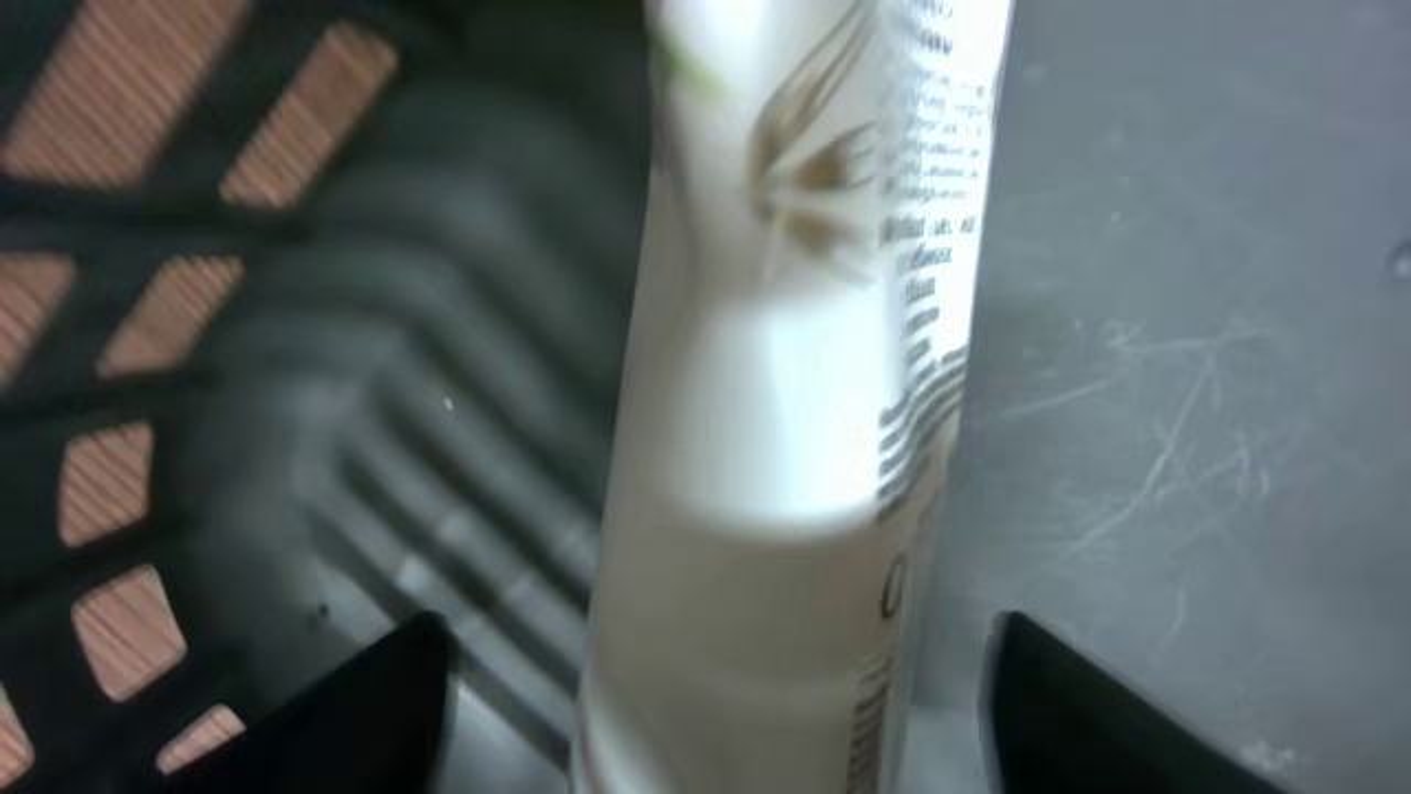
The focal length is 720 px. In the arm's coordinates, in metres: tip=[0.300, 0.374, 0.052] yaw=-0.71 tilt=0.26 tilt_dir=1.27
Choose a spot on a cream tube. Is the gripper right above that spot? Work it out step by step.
Cream tube: pixel (772, 687)
Spot straight below the gripper: (720, 557)
Gap right in the picture ≈ 0.010 m
Gap up in the picture ≈ 0.013 m (as if seen from straight overhead; perspective puts the point's pixel below the landing spot)
Picture right, in the arm's axes = (cos(yaw), sin(yaw)) = (cos(-0.71), sin(-0.71)) = (0.758, -0.652)
Picture up, in the arm's axes = (-sin(yaw), cos(yaw)) = (0.652, 0.758)
Move = gap right × picture right + gap up × picture up = 0.010 × (0.758, -0.652) + 0.013 × (0.652, 0.758) = (0.016, 0.003) m
Target = tip + move = (0.300, 0.374) + (0.016, 0.003) = (0.316, 0.377) m
Distance to move = √(0.016² + 0.003²) = 0.016 m
Lined up (within 0.02 m)? 0.016 < 0.02, so yes
